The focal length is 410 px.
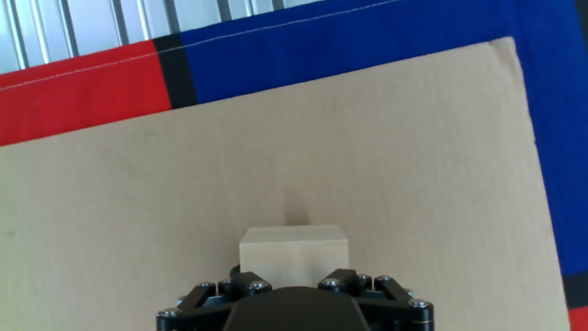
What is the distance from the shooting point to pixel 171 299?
31.4cm

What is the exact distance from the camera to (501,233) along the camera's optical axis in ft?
1.004

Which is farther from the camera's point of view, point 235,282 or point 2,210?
point 2,210

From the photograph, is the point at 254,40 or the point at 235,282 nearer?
the point at 235,282

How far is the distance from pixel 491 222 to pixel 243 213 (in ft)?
0.602

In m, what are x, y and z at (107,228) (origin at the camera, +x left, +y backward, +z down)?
(0.143, -0.314, 0.043)

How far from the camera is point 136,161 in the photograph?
311mm

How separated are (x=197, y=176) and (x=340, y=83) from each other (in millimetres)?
127

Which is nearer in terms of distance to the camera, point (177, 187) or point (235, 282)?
point (235, 282)

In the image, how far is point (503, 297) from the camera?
30.9 centimetres

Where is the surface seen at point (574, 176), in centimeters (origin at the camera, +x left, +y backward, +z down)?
(-20.4, -30.6, 0.3)

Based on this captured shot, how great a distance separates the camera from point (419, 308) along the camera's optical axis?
133 millimetres

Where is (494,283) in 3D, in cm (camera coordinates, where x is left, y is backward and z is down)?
(-14.6, -30.8, 8.3)

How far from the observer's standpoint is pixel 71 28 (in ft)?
1.030

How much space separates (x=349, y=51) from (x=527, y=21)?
0.130 meters

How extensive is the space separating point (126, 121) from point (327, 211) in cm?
16.4

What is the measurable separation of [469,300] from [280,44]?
9.26 inches

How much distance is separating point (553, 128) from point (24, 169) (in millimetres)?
395

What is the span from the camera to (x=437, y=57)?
0.991ft

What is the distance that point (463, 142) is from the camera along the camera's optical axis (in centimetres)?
30.3

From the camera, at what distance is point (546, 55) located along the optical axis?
0.302 metres
